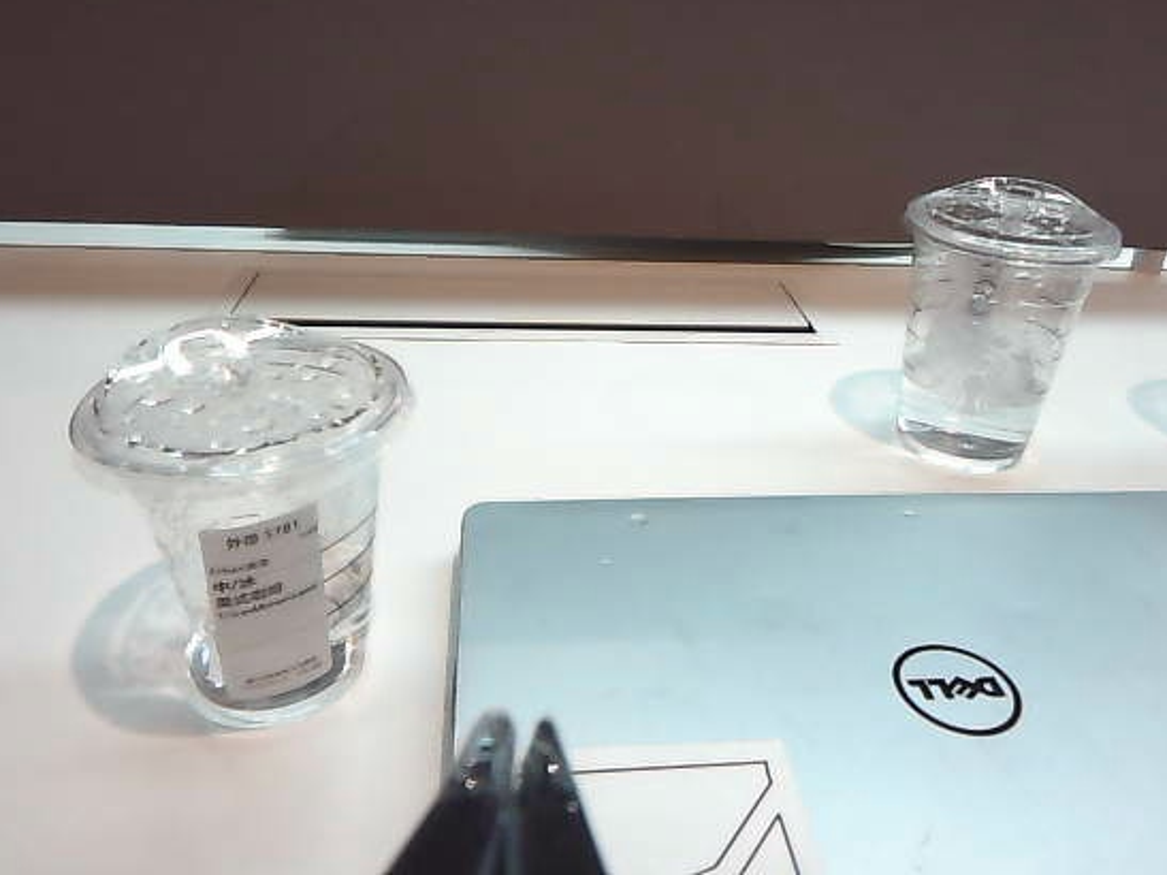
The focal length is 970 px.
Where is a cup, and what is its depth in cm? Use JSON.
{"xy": [1012, 250], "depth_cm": 43.3}
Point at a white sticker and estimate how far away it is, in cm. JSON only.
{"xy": [263, 566], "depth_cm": 28.3}
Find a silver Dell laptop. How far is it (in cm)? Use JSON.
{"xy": [1003, 683], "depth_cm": 32.4}
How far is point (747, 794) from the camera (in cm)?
27.9
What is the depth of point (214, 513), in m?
0.268
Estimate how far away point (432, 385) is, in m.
0.547
